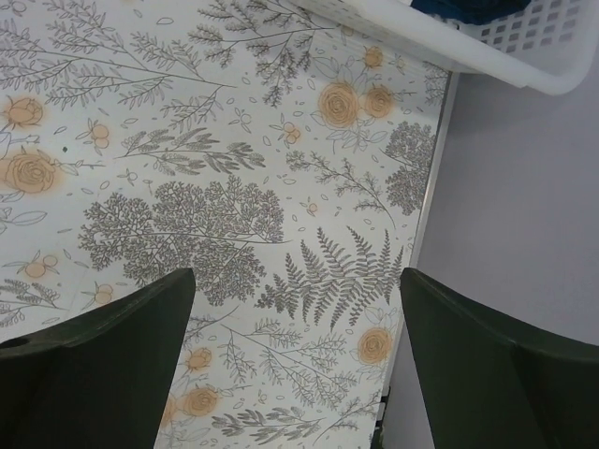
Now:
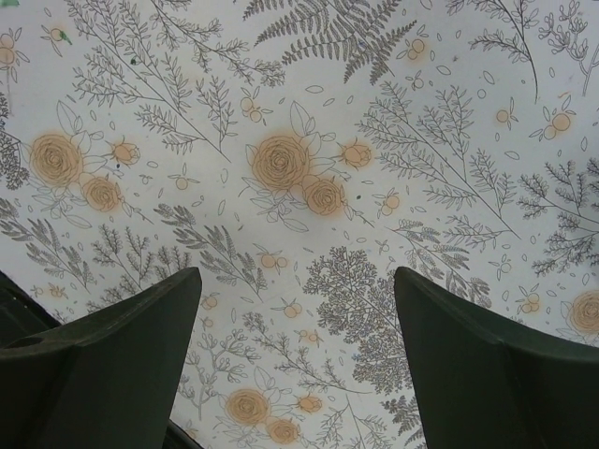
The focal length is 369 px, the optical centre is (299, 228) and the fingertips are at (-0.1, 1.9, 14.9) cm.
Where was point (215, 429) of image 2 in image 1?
out of view
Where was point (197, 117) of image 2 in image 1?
out of view
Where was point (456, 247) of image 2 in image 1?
[191, 131]
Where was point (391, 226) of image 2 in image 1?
[120, 154]
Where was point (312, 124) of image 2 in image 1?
out of view
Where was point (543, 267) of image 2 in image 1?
[273, 97]
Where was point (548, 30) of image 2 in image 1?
out of view
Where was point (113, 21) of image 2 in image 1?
out of view
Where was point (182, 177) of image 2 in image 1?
out of view
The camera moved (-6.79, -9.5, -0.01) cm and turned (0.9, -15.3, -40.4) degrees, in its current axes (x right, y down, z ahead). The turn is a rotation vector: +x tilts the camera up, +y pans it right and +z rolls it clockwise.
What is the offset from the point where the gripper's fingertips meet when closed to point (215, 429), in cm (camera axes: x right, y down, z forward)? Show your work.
Same point in image 1: out of view, so can't triangulate
Estimated depth ≈ 33.8 cm
Right of the camera ≈ -7.8 cm
Down from the camera ≈ 18.7 cm
Offset = (right, down, depth) - fingertips = (-7.8, 18.7, 33.8) - (-0.1, 1.9, 14.9) = (-7.7, 16.8, 18.9) cm
Between the fingers? no
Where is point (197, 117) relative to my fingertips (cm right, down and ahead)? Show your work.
Same point in image 1: out of view, so can't triangulate
Estimated depth ≈ 26.7 cm
Right of the camera = (x - centre x) * depth / focal length = (197 - 299) * 26.7 / 369 = -7.4 cm
Down from the camera = (y - centre y) * depth / focal length = (117 - 228) * 26.7 / 369 = -8.0 cm
Offset = (right, down, depth) - fingertips = (-7.4, -8.0, 26.7) - (-0.1, 1.9, 14.9) = (-7.3, -9.9, 11.8) cm
Between the fingers? no
